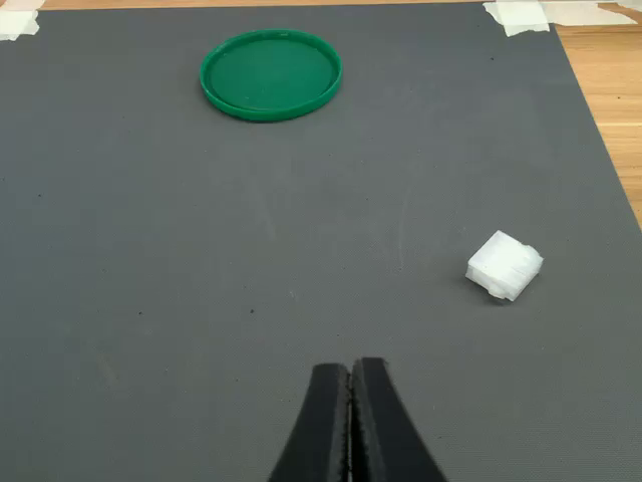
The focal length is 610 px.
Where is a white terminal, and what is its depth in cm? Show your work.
Location: (506, 266)
Edge pixels: (480, 248), (529, 284)
Apparent span = sqrt((529 - 480)**2 + (284 - 248)**2) = 61 px
Real span ~ 2.7 cm
Distance = focal length * real span / apparent span = 610 * 2.7 / 61 = 27.0 cm
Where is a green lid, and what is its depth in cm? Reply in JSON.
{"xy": [271, 74], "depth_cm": 38.7}
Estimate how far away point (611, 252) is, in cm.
29.3
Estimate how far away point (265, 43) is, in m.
0.409
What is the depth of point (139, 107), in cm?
37.0
